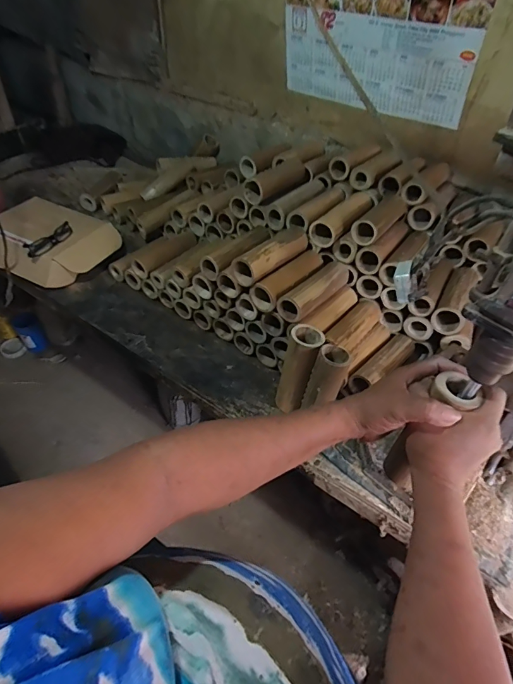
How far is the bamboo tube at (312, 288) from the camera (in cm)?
74.8
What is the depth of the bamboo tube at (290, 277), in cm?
77.3
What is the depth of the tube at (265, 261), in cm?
76.4
